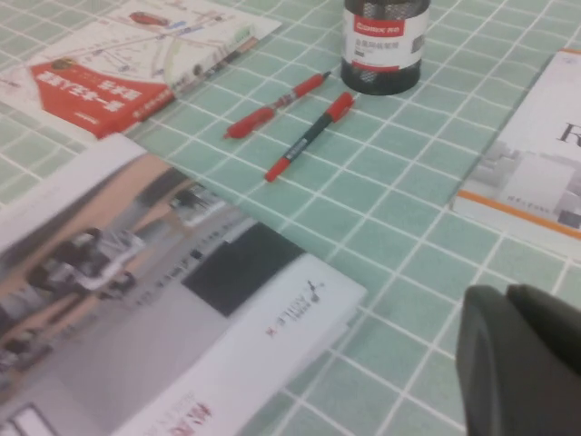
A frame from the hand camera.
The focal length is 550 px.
Q1. Find the depth of the spot at pixel (470, 104). (in centimeters)
A1. 54.5 centimeters

Q2. I need the actual distance from the spot at pixel (470, 104) to the spot at pixel (223, 413), not the on-screen one. (in centimeters)
A2. 38.7 centimeters

Q3. Distance of the spot at pixel (397, 199) from camera < 27 centimeters? True or false?
A3. false

Q4. Need depth of the spot at pixel (530, 278) from the camera. (in centimeters)
A4. 39.2 centimeters

